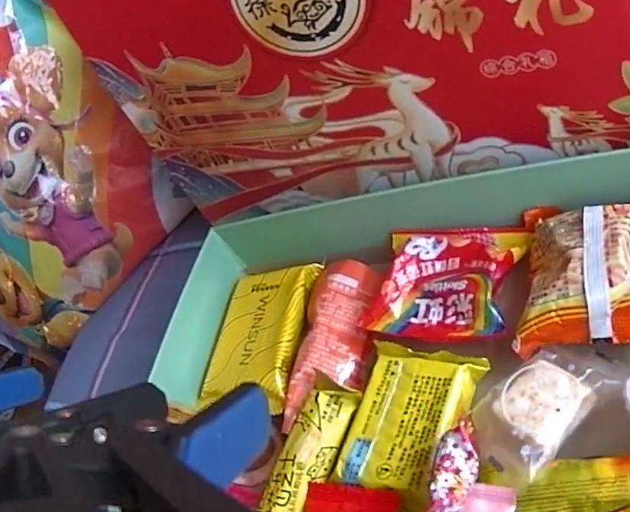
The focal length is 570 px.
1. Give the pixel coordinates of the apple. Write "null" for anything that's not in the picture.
null
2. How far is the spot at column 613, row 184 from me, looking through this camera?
approximately 272 millimeters
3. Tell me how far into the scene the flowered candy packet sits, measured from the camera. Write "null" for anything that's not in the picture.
approximately 221 millimeters
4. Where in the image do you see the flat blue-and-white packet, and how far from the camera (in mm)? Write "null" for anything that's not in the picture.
null
